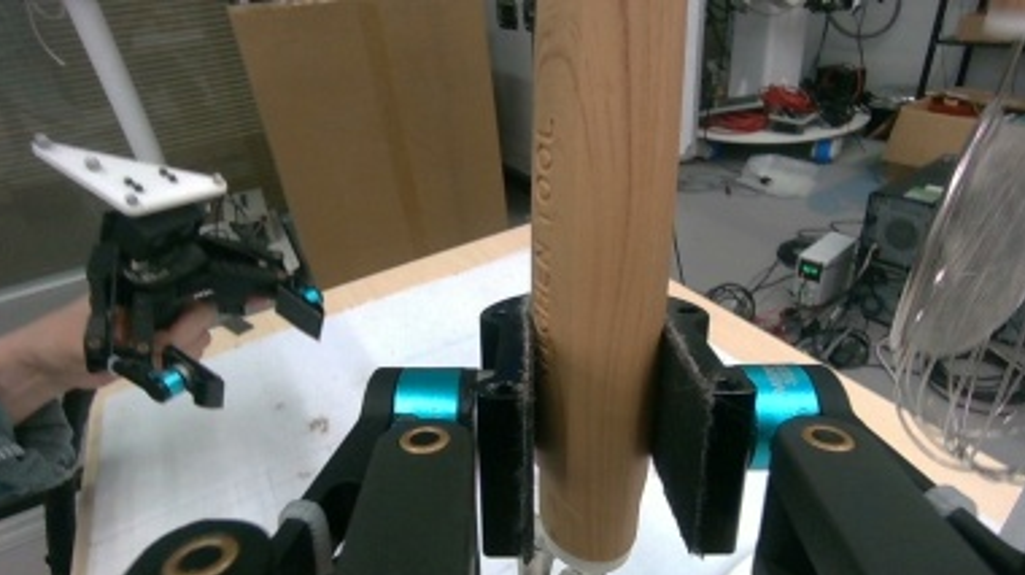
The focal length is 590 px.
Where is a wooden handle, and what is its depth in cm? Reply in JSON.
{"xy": [610, 41], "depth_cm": 7.7}
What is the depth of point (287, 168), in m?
1.81
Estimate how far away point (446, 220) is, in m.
2.12
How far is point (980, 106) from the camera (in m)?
2.30
